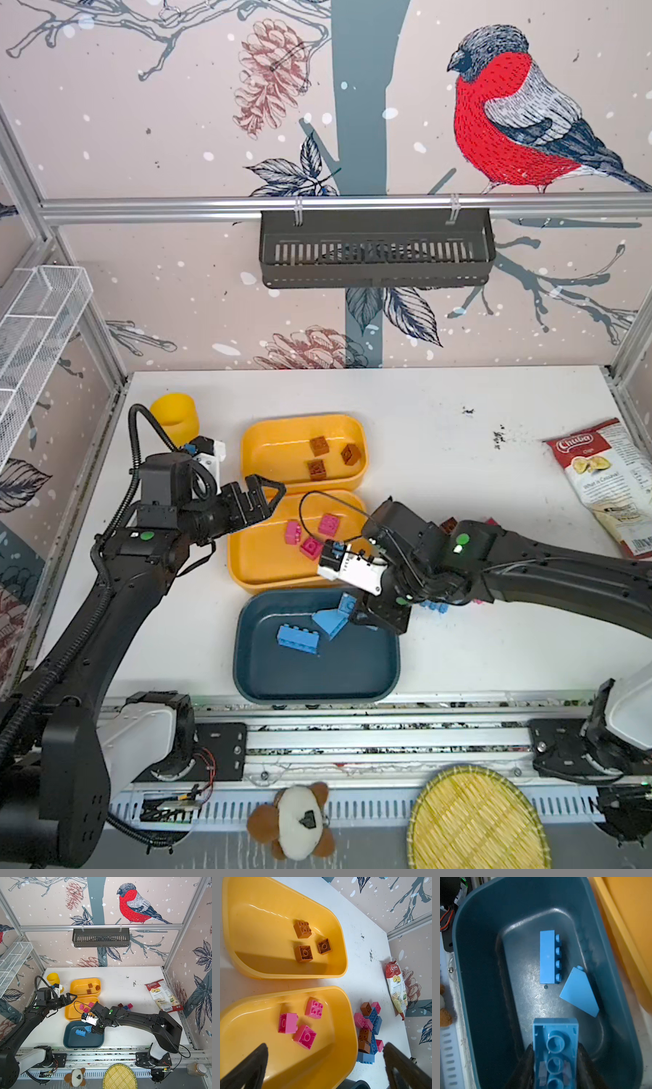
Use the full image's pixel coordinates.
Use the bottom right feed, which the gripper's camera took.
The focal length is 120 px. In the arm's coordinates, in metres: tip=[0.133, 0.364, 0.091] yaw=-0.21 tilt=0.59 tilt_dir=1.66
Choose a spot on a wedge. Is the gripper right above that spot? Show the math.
Wedge: at (579, 994)
Going straight down, the gripper lands at: (555, 1049)
Error right in the image ~ 0.019 m
Error up in the image ~ 0.041 m
Image right, in the arm's axes = (cos(yaw), sin(yaw)) = (cos(-0.21), sin(-0.21)) = (0.978, -0.208)
Image up, in the arm's axes = (-sin(yaw), cos(yaw)) = (0.208, 0.978)
Move = error right * image right + error up * image up = 0.019 * (0.978, -0.208) + 0.041 * (0.208, 0.978) = (0.027, 0.036) m
Target = tip + move = (0.133, 0.364) + (0.027, 0.036) = (0.160, 0.400) m
Distance to move = sqrt(0.027**2 + 0.036**2) = 0.045 m
Lined up (within 0.02 m)? 0.045 >= 0.02, so no
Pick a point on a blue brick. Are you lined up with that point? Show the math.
Blue brick: at (555, 1029)
Going straight down, the gripper lands at: (555, 1049)
Error right in the image ~ 0.002 m
Error up in the image ~ 0.019 m
Image right, in the arm's axes = (cos(yaw), sin(yaw)) = (cos(-0.21), sin(-0.21)) = (0.978, -0.208)
Image up, in the arm's axes = (-sin(yaw), cos(yaw)) = (0.208, 0.978)
Move = error right * image right + error up * image up = 0.002 * (0.978, -0.208) + 0.019 * (0.208, 0.978) = (0.006, 0.018) m
Target = tip + move = (0.133, 0.364) + (0.006, 0.018) = (0.139, 0.382) m
Distance to move = sqrt(0.006**2 + 0.018**2) = 0.019 m
Lined up (within 0.02 m)? 0.019 < 0.02, so yes
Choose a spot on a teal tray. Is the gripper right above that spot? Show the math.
Teal tray: at (474, 987)
Going straight down, the gripper lands at: (555, 1049)
Error right in the image ~ -0.108 m
Error up in the image ~ 0.048 m
Image right, in the arm's axes = (cos(yaw), sin(yaw)) = (cos(-0.21), sin(-0.21)) = (0.978, -0.208)
Image up, in the arm's axes = (-sin(yaw), cos(yaw)) = (0.208, 0.978)
Move = error right * image right + error up * image up = -0.108 * (0.978, -0.208) + 0.048 * (0.208, 0.978) = (-0.096, 0.069) m
Target = tip + move = (0.133, 0.364) + (-0.096, 0.069) = (0.037, 0.433) m
Distance to move = sqrt((-0.096)**2 + 0.069**2) = 0.118 m
Lined up (within 0.02 m)? 0.118 >= 0.02, so no
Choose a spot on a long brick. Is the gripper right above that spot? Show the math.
Long brick: at (548, 955)
Going straight down, the gripper lands at: (555, 1049)
Error right in the image ~ -0.019 m
Error up in the image ~ 0.086 m
Image right, in the arm's axes = (cos(yaw), sin(yaw)) = (cos(-0.21), sin(-0.21)) = (0.978, -0.208)
Image up, in the arm's axes = (-sin(yaw), cos(yaw)) = (0.208, 0.978)
Move = error right * image right + error up * image up = -0.019 * (0.978, -0.208) + 0.086 * (0.208, 0.978) = (-0.001, 0.088) m
Target = tip + move = (0.133, 0.364) + (-0.001, 0.088) = (0.132, 0.452) m
Distance to move = sqrt((-0.001)**2 + 0.088**2) = 0.088 m
Lined up (within 0.02 m)? 0.088 >= 0.02, so no
